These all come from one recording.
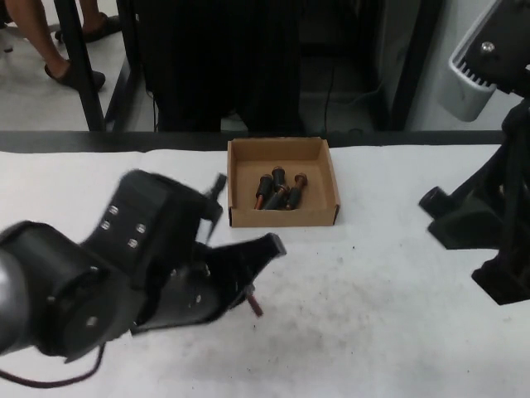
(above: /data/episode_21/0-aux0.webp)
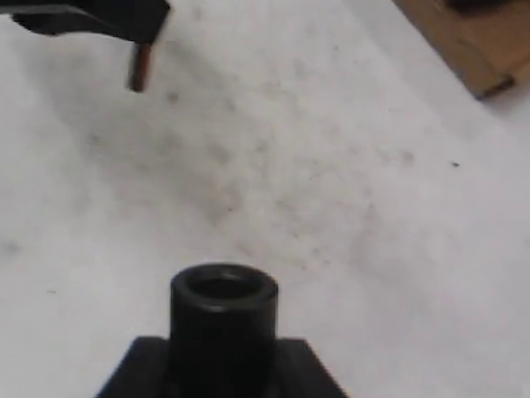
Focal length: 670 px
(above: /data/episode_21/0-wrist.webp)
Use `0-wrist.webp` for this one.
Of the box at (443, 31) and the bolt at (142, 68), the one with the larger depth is the box.
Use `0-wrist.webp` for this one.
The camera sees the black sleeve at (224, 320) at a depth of 103 mm.
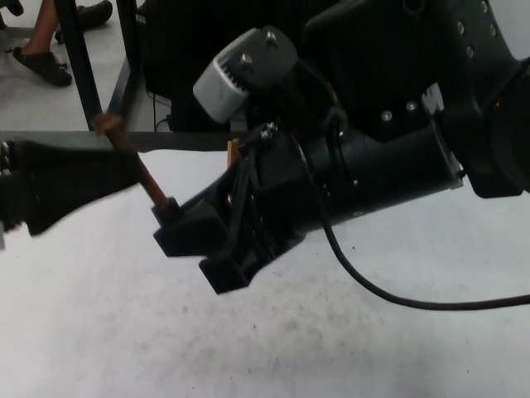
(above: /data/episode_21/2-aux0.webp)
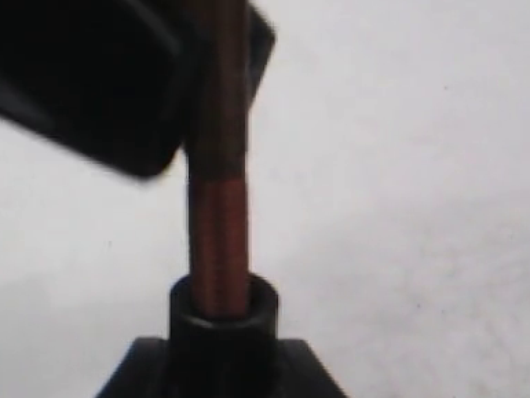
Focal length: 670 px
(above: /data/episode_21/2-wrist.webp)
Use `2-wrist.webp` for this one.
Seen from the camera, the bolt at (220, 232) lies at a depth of 99 mm.
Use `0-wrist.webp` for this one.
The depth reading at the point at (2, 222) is 388 mm.
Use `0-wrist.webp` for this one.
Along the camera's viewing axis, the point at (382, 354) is 411 mm out.
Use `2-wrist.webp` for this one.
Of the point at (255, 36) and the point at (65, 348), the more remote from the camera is the point at (65, 348).
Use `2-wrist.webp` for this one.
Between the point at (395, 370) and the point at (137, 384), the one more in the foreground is the point at (137, 384).
